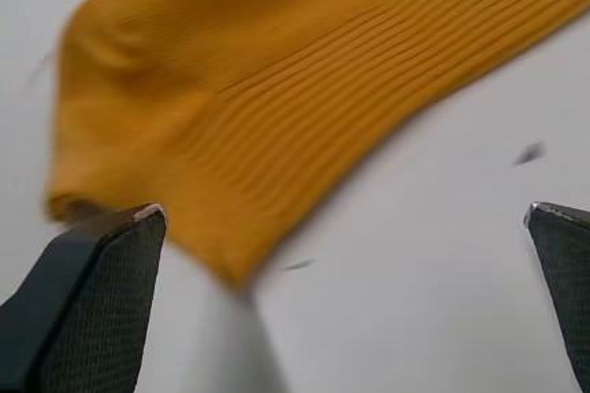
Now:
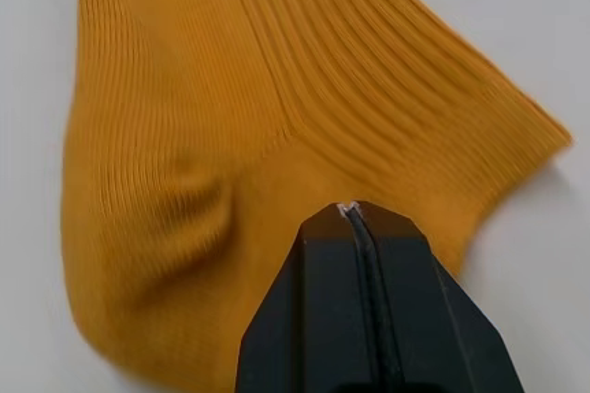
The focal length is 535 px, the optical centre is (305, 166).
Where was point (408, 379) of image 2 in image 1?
on the gripper
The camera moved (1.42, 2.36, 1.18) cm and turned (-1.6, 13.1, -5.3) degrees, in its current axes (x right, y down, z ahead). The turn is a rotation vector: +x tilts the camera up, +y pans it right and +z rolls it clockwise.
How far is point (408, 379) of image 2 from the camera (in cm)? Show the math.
Match in image 1: it moves with the camera, so can't triangulate
Depth: about 5.7 cm
